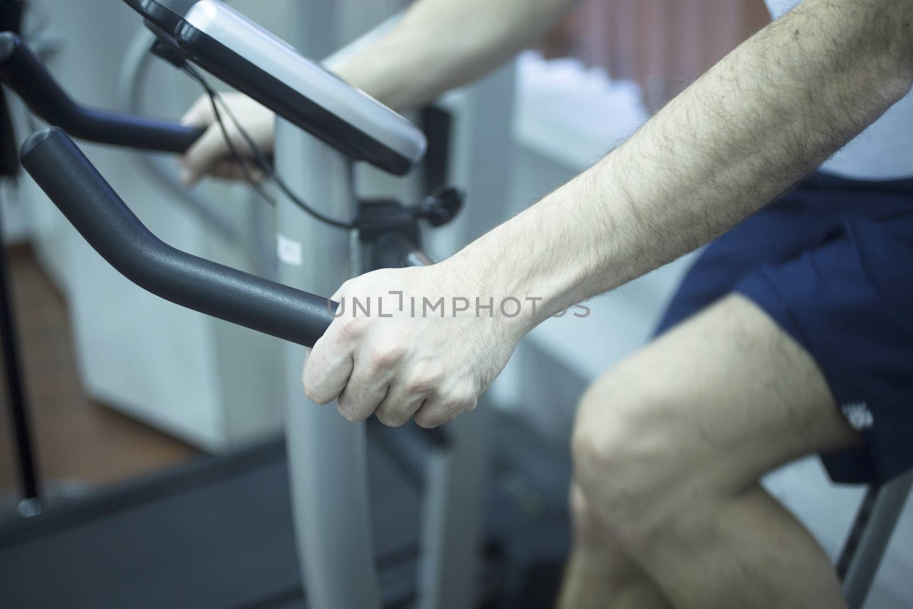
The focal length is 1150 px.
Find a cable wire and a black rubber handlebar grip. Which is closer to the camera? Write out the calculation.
Cable wire: pixel (257, 156), depth: about 85.9 cm
Black rubber handlebar grip: pixel (159, 255), depth: about 64.3 cm
Compare the depths: 64.3 < 85.9
Closer: black rubber handlebar grip
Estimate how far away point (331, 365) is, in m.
0.653
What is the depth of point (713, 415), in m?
0.831
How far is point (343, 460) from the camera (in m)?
0.855
